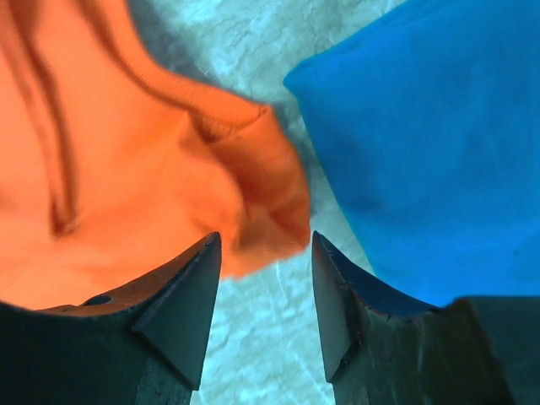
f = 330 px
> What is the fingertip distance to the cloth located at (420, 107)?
The fingertips are 87 mm from the cloth located at (420, 107).
